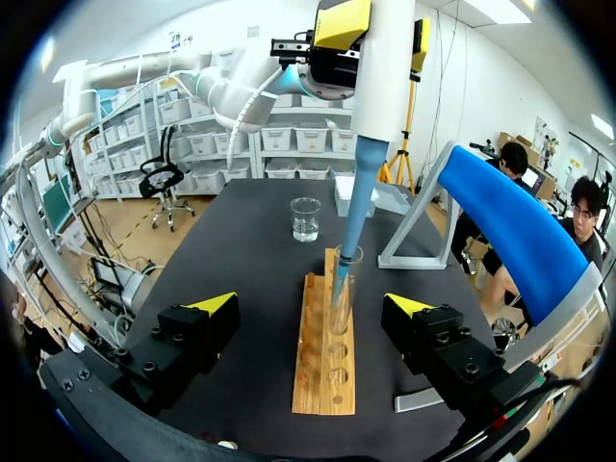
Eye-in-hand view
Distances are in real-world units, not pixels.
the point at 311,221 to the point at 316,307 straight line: 18.4 cm
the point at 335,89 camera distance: 22.8 cm
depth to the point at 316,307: 30.9 cm
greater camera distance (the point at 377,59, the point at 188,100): the point at 188,100
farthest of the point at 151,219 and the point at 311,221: the point at 151,219
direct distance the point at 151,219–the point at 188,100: 137.4 cm
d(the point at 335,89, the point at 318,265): 31.7 cm
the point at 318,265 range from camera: 40.5 cm
